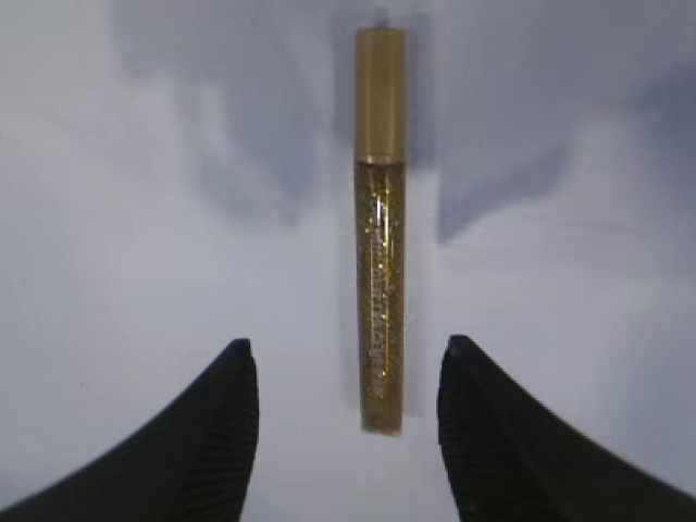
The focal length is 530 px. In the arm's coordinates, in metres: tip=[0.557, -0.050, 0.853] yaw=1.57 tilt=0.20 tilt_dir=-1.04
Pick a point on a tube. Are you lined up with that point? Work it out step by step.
Tube: pixel (380, 228)
Spot straight below the gripper: (365, 263)
Offset right in the image ≈ 0.004 m
Offset up in the image ≈ 0.011 m
Image right, in the arm's axes = (cos(yaw), sin(yaw)) = (cos(1.57), sin(1.57)) = (0.001, 1.000)
Image up, in the arm's axes = (-sin(yaw), cos(yaw)) = (-1.000, 0.001)
Move = offset right · image right + offset up · image up = 0.004 · (0.001, 1.000) + 0.011 · (-1.000, 0.001) = (-0.011, 0.004) m
New position = tip + move = (0.557, -0.050) + (-0.011, 0.004) = (0.546, -0.046) m
Length of the move = √((-0.011)² + 0.004²) = 0.012 m
Lined up (within 0.02 m)? 0.012 < 0.02, so yes
